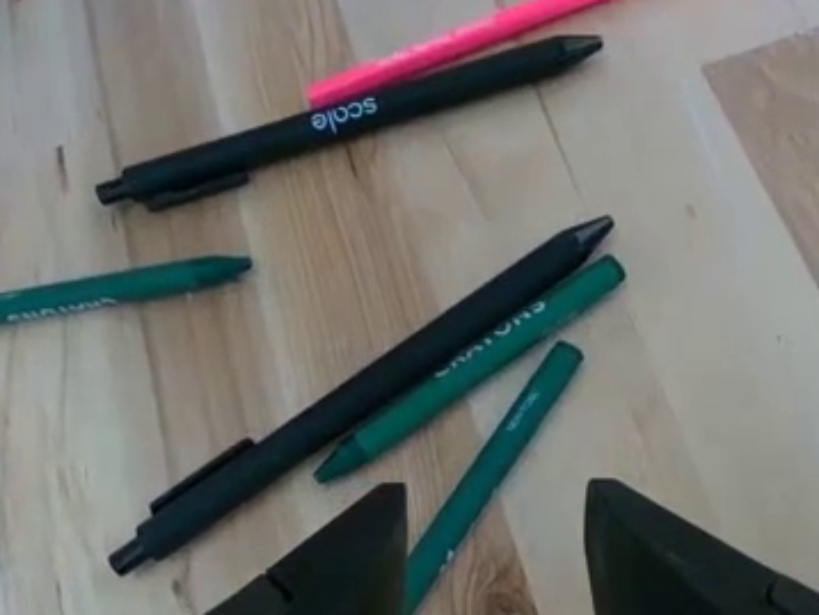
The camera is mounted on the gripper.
Q1. If the screen darkens row by row starting at the top, which of the longer green crayon at (x=598, y=280) or the black pen at (x=191, y=174) goes dark first?
A1. The black pen.

Q2. Would shifting the longer green crayon at (x=598, y=280) to the right, in the camera's view, reduce its clearance from the black pen at (x=191, y=174)?
A2. No.

Q3. Of the longer green crayon at (x=598, y=280) or the black pen at (x=191, y=174), which one would someone be wrong to call the one on the left in this photo?
A3. The longer green crayon.

Q4. Taking image rows numbered from the top, is the row of the black pen at (x=191, y=174) minus the row of the longer green crayon at (x=598, y=280) positive or negative?
A4. Negative.

